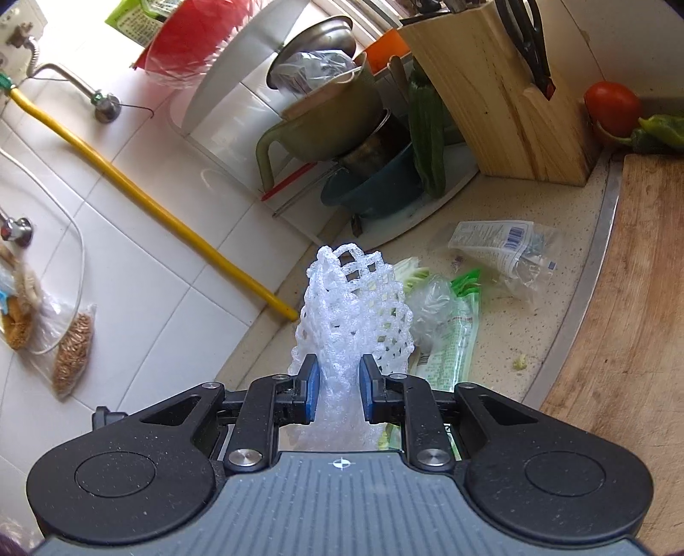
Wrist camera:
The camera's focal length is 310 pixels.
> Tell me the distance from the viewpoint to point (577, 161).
224 mm
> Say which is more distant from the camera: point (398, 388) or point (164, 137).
point (164, 137)
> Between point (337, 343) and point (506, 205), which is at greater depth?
point (506, 205)
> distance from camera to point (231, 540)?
35 mm
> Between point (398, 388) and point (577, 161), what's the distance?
285 mm
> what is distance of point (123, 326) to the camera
451 mm
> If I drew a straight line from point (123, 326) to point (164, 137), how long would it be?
319 mm
